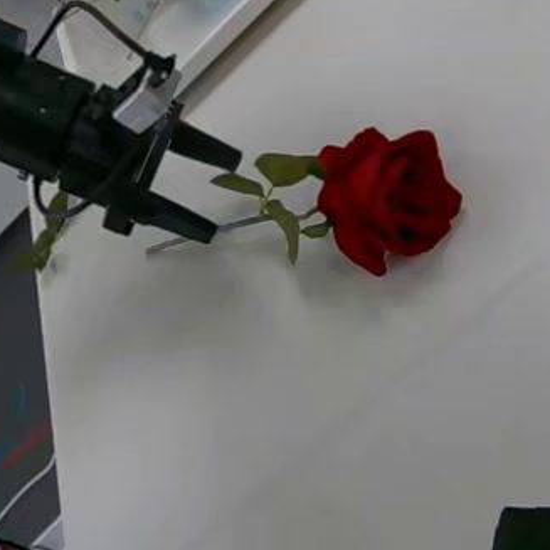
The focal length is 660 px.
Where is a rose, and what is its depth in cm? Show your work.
Location: (372, 194)
Edges: (360, 135), (413, 254)
Apparent size = sqrt((413 - 360)^2 + (254 - 135)^2) = 130 px
Physical size: about 8.2 cm
Depth = focal length * physical size / apparent size = 660 * 8.2 / 130 = 41.6 cm
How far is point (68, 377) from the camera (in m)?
0.620
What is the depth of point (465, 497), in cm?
32.1
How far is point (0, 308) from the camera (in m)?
2.575
